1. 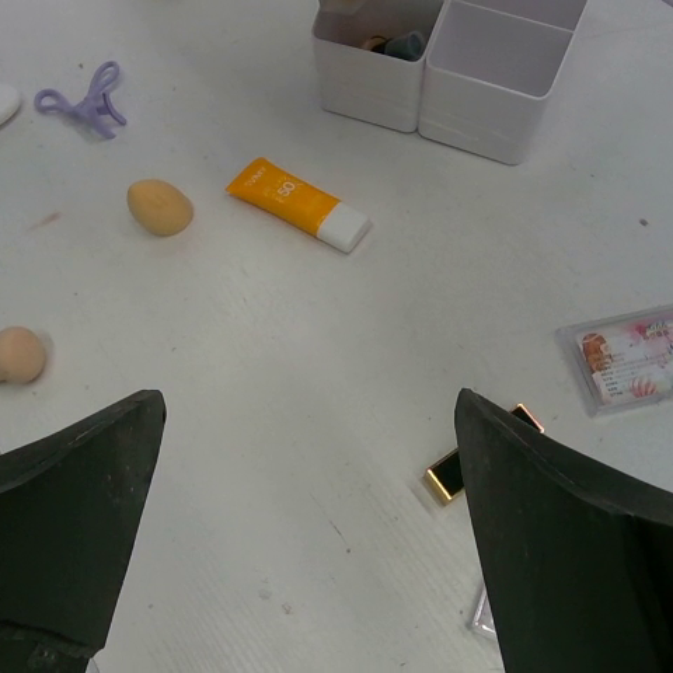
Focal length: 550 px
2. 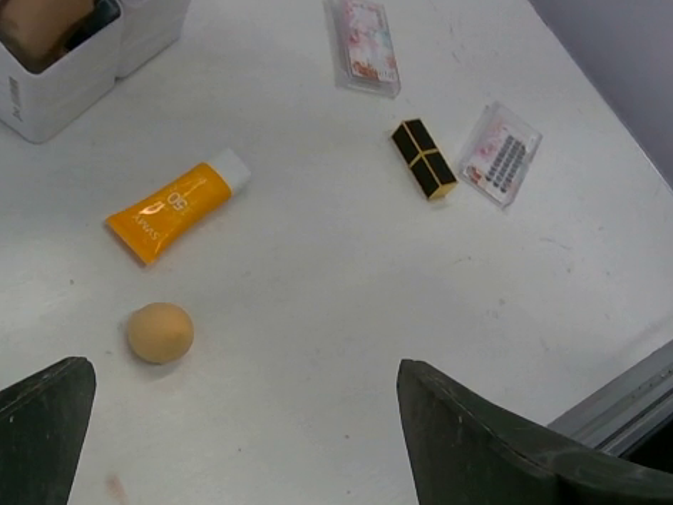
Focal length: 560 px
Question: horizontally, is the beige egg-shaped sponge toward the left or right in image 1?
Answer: left

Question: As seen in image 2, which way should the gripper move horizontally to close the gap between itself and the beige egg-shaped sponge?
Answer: left

